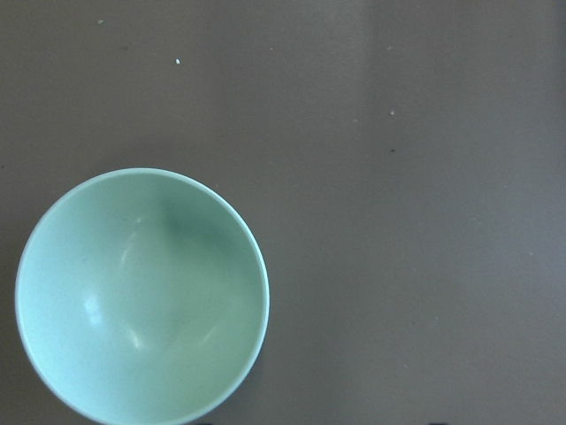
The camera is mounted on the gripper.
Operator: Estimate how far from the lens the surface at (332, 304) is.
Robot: Approx. 24.4 centimetres
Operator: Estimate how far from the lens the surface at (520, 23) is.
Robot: Approx. 23.9 centimetres
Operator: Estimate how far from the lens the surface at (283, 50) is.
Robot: Approx. 24.7 centimetres
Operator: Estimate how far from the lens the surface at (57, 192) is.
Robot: Approx. 25.3 centimetres
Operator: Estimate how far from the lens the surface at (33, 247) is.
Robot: Approx. 20.5 centimetres
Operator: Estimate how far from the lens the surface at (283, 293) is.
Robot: Approx. 24.5 centimetres
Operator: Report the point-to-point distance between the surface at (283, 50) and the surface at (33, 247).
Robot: Approx. 17.5 centimetres
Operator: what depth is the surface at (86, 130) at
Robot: Approx. 25.2 centimetres
